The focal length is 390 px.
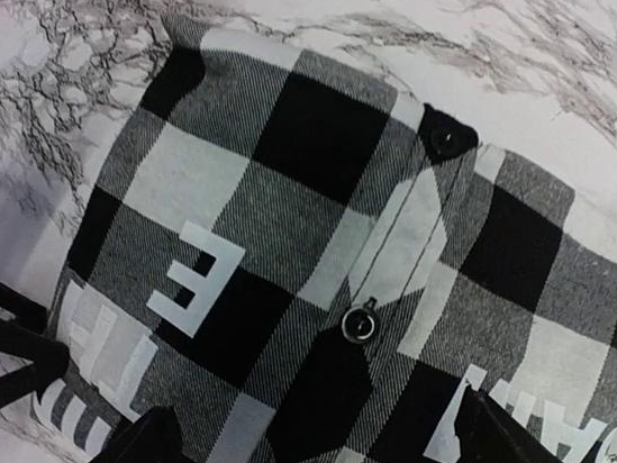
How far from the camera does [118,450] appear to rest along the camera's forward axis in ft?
0.214

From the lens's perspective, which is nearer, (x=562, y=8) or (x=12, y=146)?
(x=12, y=146)

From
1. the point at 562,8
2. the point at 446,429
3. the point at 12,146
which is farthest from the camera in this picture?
the point at 562,8

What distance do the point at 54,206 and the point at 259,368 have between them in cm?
13.9

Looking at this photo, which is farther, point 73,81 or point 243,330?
point 73,81

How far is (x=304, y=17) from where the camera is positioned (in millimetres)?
202

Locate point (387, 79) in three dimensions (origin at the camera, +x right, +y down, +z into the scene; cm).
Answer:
(4.2, -8.1, 19.3)

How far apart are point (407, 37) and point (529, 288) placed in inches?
5.93

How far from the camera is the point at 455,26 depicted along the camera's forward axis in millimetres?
203

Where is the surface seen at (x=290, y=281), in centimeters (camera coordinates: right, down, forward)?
(-0.7, 2.0, 15.4)

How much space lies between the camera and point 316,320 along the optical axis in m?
0.153

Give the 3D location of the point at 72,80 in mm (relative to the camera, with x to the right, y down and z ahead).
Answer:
(-145, -93, 195)

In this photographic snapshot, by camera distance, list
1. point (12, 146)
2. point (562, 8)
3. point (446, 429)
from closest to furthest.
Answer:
point (446, 429) → point (12, 146) → point (562, 8)

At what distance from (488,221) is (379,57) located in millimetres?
106

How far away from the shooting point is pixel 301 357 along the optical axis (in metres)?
0.150

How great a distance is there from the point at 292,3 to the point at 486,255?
0.177 metres

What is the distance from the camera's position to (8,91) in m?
0.195

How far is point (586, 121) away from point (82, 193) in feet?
0.966

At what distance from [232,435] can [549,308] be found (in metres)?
0.150

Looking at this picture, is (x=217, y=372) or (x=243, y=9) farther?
(x=243, y=9)

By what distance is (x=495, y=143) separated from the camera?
186 mm

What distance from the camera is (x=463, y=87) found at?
193 mm

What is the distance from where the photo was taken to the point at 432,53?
19.7 cm
